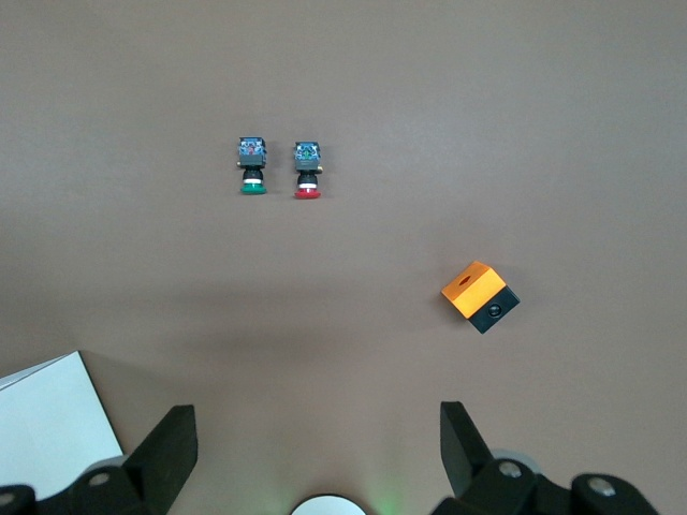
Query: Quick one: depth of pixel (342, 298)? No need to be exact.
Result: 65 centimeters
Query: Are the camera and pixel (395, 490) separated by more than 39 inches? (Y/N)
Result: N
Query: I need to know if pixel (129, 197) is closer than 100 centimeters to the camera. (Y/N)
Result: Y
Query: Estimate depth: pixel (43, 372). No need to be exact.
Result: 58 centimeters
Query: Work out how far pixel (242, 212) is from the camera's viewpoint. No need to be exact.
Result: 64 centimeters
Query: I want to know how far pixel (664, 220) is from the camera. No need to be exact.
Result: 63 centimeters
